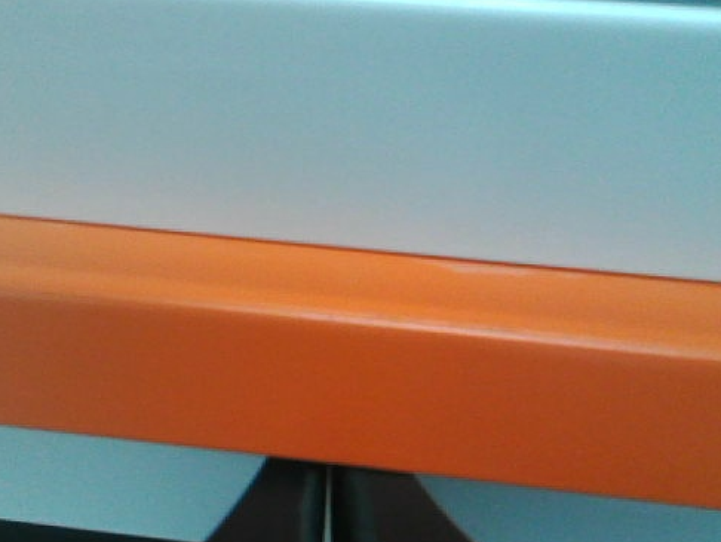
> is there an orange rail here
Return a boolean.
True
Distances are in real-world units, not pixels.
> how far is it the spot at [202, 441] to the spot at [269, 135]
4.7 cm.
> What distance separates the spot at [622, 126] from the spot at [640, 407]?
3.9 cm.
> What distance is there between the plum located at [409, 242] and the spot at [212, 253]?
I can't answer that: there isn't a plum in the photo.
